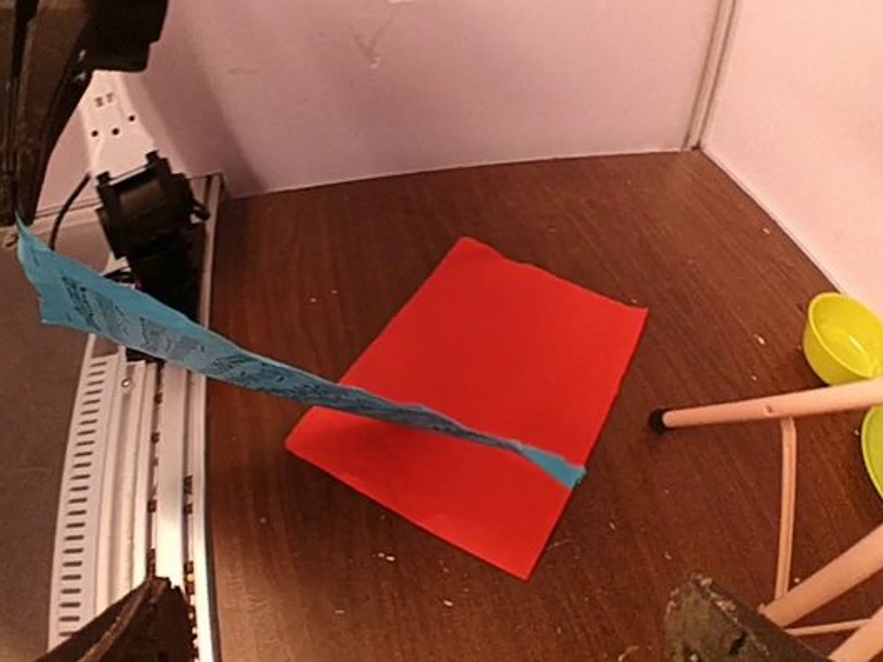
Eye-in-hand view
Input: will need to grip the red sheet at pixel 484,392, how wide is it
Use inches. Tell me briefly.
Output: The real width of the red sheet at pixel 484,392 is roughly 8.2in.
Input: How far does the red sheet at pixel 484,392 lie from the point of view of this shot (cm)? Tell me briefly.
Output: The camera is separated from the red sheet at pixel 484,392 by 46.3cm.
